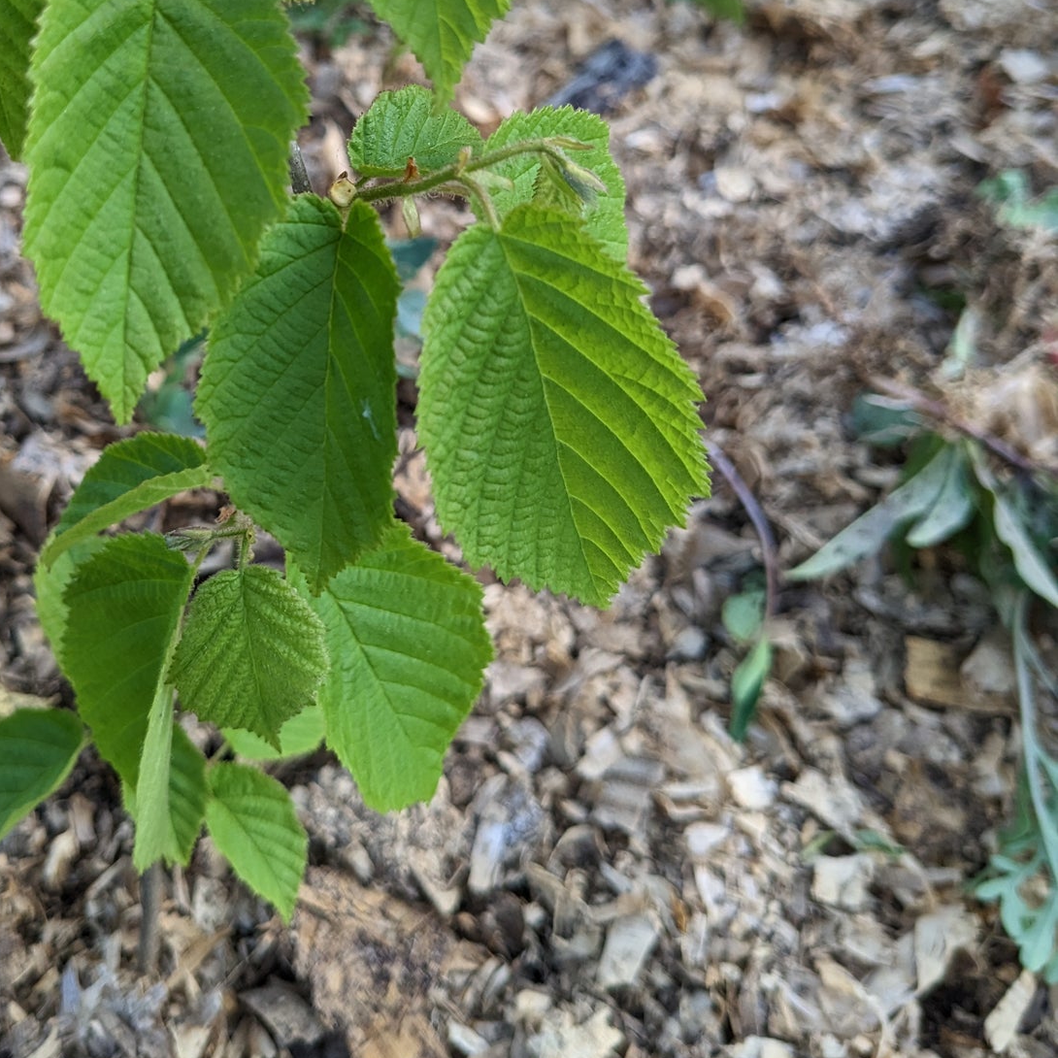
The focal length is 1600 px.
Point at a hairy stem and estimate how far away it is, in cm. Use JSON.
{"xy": [149, 919], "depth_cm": 39.5}
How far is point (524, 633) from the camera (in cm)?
47.5
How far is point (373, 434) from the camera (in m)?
0.251
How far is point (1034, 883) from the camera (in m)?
0.444
